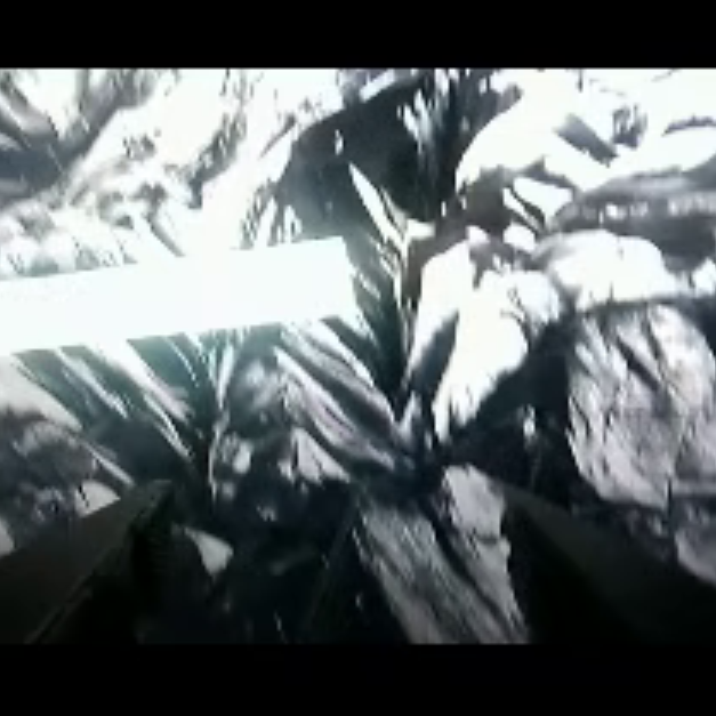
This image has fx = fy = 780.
### Compute the depth of the spot at (42, 429) in camera coordinates. (Unit: m)
roughly 0.369 m

### How far away does the spot at (710, 505) sit from the point where this was shot? (Unit: m)
roughly 0.320 m

### Say the depth of the spot at (118, 512). (Unit: m)
roughly 0.142 m

### Between the spot at (53, 176) and the spot at (690, 190), which is nearer the lens?
the spot at (690, 190)

